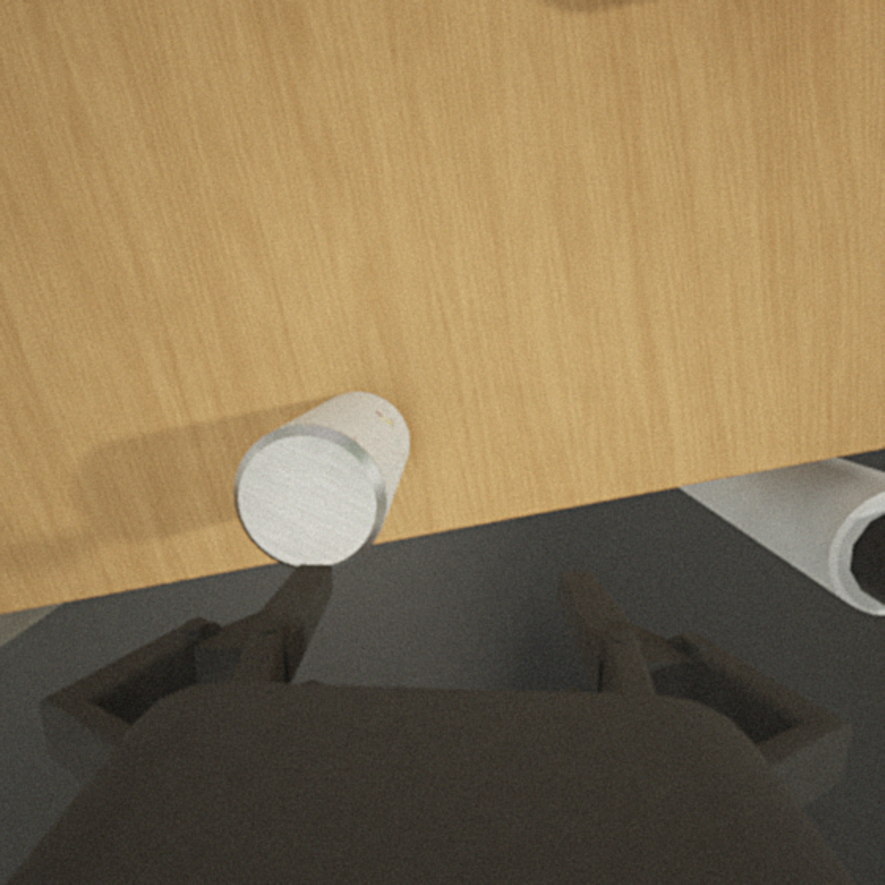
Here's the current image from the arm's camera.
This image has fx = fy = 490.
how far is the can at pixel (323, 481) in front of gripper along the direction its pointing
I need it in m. 0.070 meters
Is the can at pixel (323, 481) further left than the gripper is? yes
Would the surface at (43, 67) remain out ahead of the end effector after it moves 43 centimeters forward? no
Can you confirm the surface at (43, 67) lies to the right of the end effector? no
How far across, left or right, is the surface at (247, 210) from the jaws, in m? left: 0.122 meters
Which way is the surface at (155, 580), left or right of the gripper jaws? left
